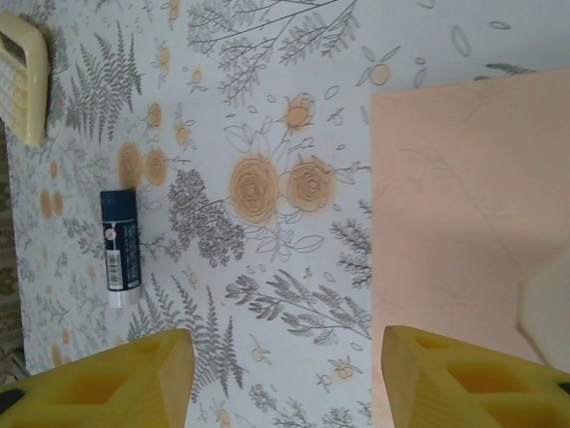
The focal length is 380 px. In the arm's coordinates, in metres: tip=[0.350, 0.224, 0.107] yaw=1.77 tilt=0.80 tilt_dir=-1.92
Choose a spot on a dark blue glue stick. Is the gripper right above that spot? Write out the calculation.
Dark blue glue stick: pixel (120, 226)
Going straight down, the gripper lands at: (426, 273)
Offset right in the picture: about -0.239 m
Offset up in the picture: about 0.008 m
Picture right, in the arm's axes = (cos(yaw), sin(yaw)) = (cos(1.77), sin(1.77)) = (-0.198, 0.980)
Picture up, in the arm's axes = (-sin(yaw), cos(yaw)) = (-0.980, -0.198)
Move = offset right * picture right + offset up * picture up = -0.239 * (-0.198, 0.980) + 0.008 * (-0.980, -0.198) = (0.039, -0.236) m
Goal = tip + move = (0.350, 0.224) + (0.039, -0.236) = (0.389, -0.012) m
Length of the move = sqrt(0.039^2 + (-0.236)^2) = 0.239 m
Lined up (within 0.02 m)? 0.239 >= 0.02, so no
